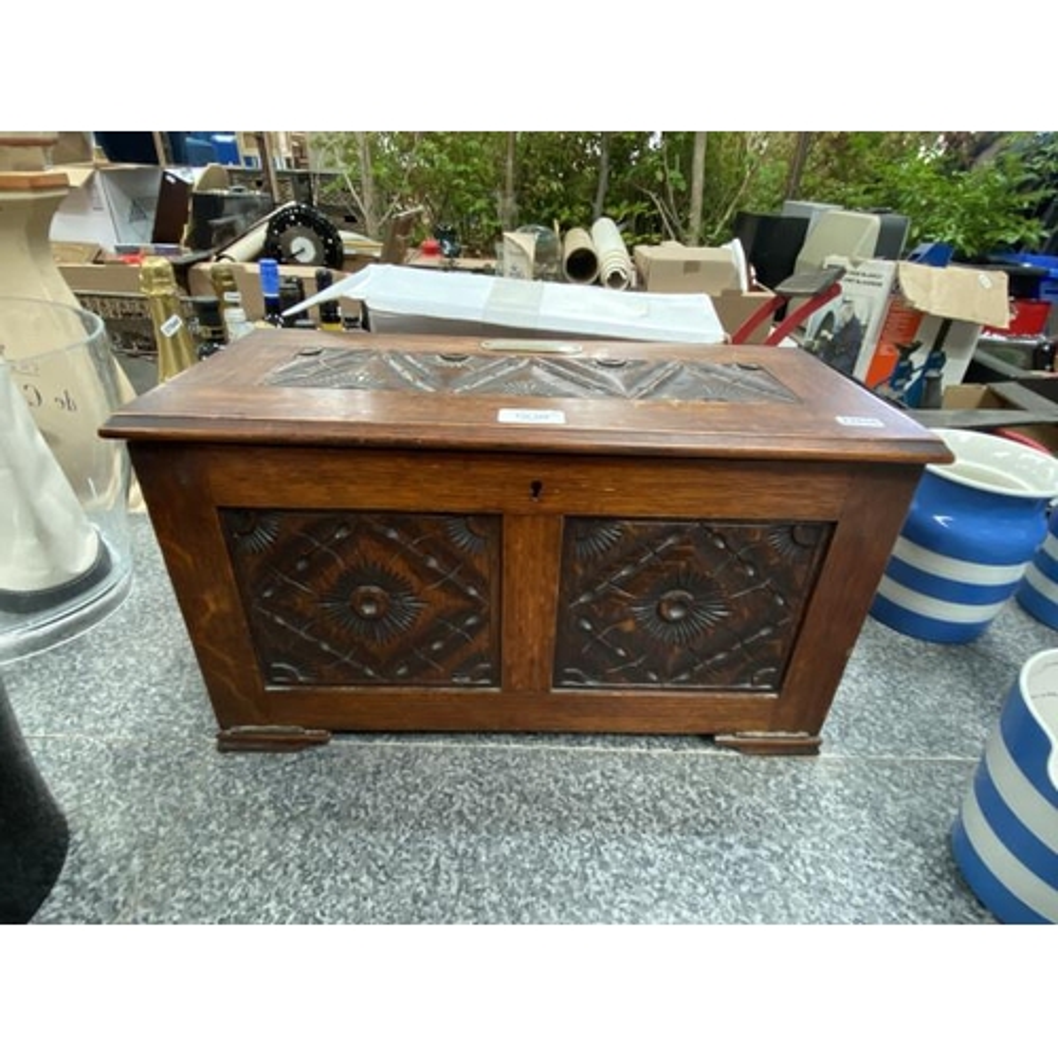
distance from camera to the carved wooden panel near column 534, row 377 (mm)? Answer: I'd say 532 mm.
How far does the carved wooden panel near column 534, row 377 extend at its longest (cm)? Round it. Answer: I make the carved wooden panel near column 534, row 377 about 38 cm.
